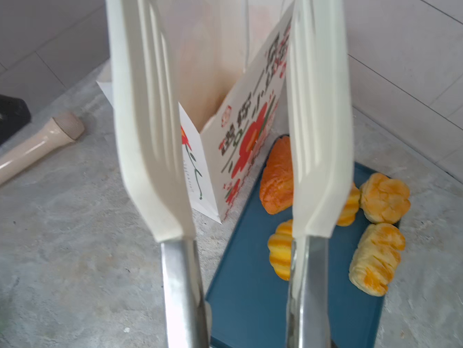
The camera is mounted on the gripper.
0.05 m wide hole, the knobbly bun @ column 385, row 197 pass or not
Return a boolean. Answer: false
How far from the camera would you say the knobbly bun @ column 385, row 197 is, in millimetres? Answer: 405 mm
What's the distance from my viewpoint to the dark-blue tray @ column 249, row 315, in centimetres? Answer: 37.6 cm
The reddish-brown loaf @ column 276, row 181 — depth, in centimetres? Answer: 40.7 cm
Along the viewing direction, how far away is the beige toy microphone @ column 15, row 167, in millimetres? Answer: 413 mm
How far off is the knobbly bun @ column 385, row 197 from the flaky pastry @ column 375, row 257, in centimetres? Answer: 10.1 cm
